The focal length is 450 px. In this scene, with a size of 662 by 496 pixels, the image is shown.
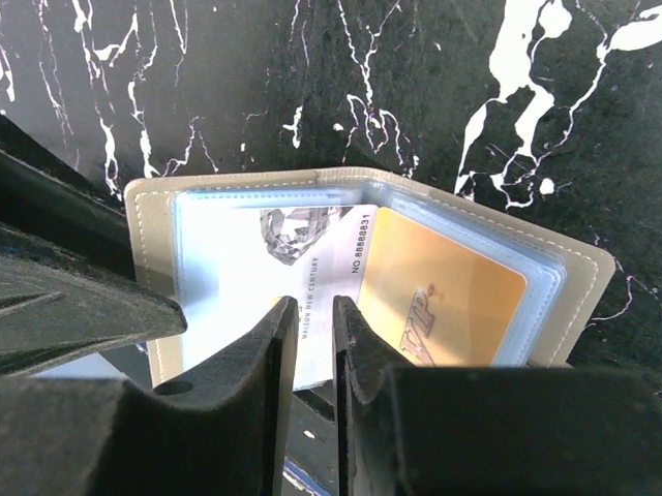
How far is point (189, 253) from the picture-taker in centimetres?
14.2

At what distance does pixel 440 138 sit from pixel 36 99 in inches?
10.32

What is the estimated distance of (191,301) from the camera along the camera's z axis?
15.2 centimetres

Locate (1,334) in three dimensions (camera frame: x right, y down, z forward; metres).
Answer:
(-0.098, 0.026, 0.133)

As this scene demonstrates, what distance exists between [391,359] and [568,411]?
0.060m

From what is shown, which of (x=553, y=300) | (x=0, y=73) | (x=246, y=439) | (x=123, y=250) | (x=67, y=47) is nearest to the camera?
(x=246, y=439)

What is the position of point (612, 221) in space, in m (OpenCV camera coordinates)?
(0.077, -0.007, 0.121)

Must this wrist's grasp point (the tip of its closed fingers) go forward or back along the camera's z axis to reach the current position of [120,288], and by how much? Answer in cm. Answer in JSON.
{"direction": "back", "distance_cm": 2.1}

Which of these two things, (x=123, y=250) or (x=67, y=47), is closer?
(x=123, y=250)

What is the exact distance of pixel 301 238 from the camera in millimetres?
151

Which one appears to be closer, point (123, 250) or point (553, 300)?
point (553, 300)

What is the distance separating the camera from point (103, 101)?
23.6 cm

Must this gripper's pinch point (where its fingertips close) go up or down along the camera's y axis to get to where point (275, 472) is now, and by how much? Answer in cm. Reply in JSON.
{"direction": "down", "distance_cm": 3.5}

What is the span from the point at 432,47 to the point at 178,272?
10.4 cm

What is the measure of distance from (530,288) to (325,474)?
0.633 ft

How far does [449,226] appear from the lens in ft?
0.449

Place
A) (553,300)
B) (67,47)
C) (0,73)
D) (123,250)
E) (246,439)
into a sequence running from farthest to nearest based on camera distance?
1. (0,73)
2. (67,47)
3. (123,250)
4. (553,300)
5. (246,439)

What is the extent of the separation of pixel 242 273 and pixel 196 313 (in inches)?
0.90

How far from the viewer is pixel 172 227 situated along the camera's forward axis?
5.38 inches

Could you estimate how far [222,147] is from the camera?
0.198 meters

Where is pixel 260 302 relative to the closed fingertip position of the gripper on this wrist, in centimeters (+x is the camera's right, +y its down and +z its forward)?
(-1.9, 0.0, 1.1)

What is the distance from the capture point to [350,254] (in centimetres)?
16.0

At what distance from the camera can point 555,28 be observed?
0.366ft

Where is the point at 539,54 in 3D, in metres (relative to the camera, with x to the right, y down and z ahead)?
(0.054, -0.050, 0.116)

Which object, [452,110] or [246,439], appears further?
[452,110]

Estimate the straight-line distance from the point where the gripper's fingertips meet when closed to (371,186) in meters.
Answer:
0.045
